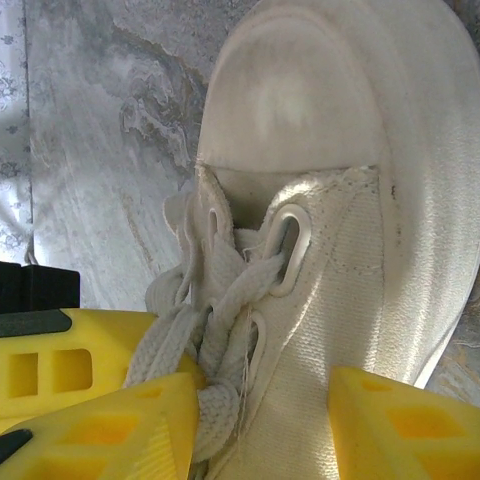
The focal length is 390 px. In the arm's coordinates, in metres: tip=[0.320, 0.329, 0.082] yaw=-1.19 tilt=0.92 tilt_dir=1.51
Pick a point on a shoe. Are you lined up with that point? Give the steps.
Shoe: at (357, 150)
Spot straight below the gripper: (285, 378)
Error right in the image ≈ 0.017 m
Error up in the image ≈ 0.054 m
Image right, in the arm's axes = (cos(yaw), sin(yaw)) = (cos(-1.19), sin(-1.19)) = (0.372, -0.928)
Image up, in the arm's axes = (-sin(yaw), cos(yaw)) = (0.928, 0.372)
Move = error right * image right + error up * image up = 0.017 * (0.372, -0.928) + 0.054 * (0.928, 0.372) = (0.056, 0.004) m
New position = tip + move = (0.320, 0.329) + (0.056, 0.004) = (0.376, 0.333) m
Distance to move = sqrt(0.056^2 + 0.004^2) = 0.056 m
Lined up (within 0.02 m)? 0.056 >= 0.02, so no
